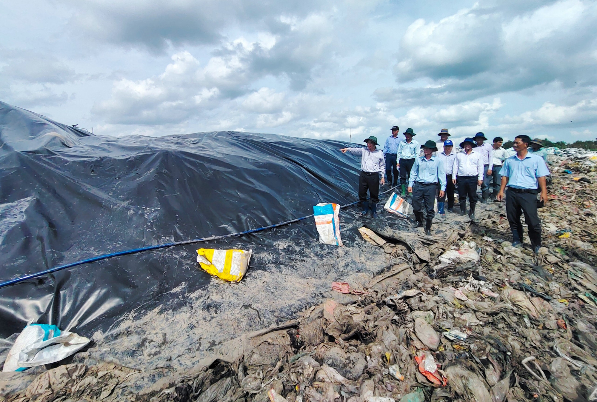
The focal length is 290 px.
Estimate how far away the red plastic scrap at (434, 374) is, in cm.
248.4
